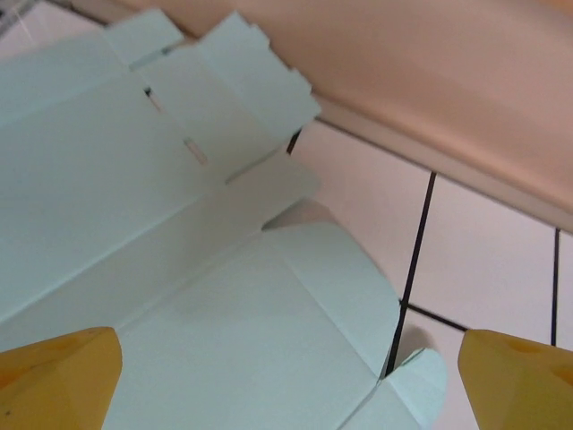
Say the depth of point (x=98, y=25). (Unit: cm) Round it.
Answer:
roughly 24 cm
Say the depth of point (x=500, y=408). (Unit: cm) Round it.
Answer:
roughly 8 cm
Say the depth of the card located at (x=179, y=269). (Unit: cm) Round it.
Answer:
roughly 19 cm
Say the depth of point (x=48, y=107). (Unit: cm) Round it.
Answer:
roughly 21 cm
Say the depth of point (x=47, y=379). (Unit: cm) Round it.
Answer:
roughly 7 cm
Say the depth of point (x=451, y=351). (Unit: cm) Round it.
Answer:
roughly 21 cm
